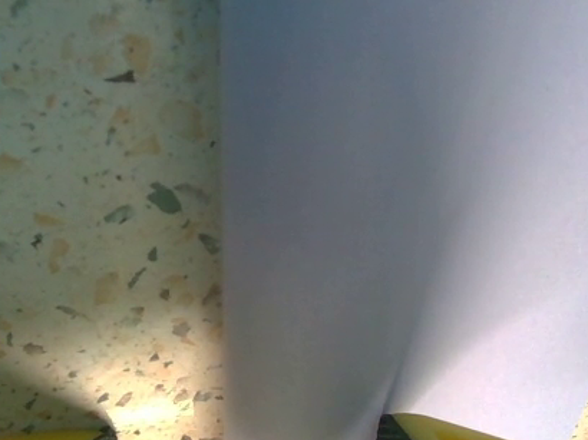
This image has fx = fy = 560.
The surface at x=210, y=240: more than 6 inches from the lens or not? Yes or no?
no
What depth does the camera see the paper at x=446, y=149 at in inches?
3.2 inches
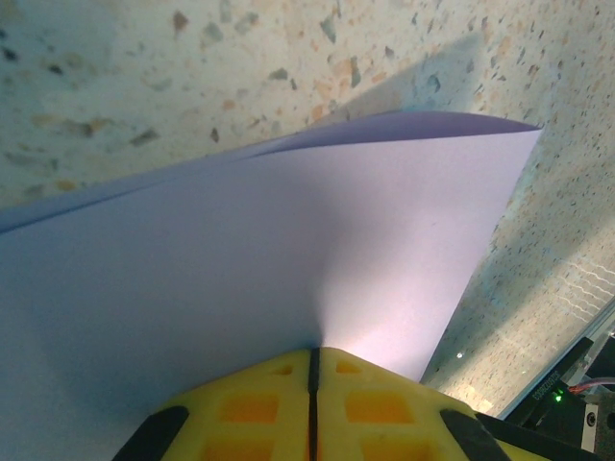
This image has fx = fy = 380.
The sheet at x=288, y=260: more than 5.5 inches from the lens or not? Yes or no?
no
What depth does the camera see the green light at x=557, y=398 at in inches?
14.8 inches
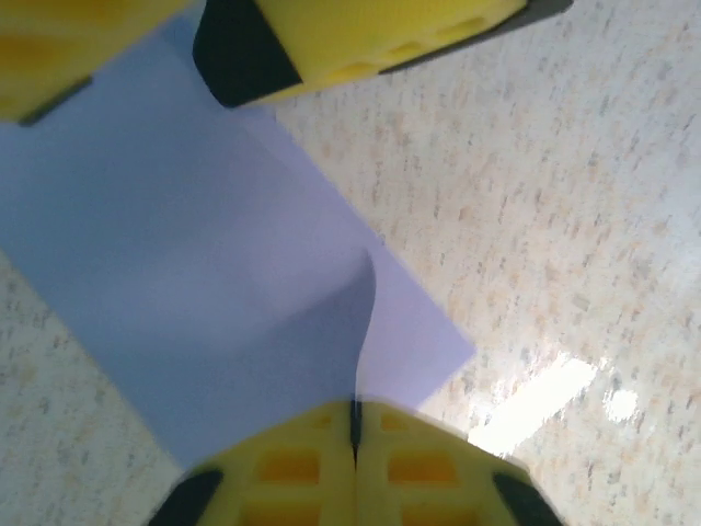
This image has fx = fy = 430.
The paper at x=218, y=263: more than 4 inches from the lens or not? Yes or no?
yes
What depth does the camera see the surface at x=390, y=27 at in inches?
2.7 inches
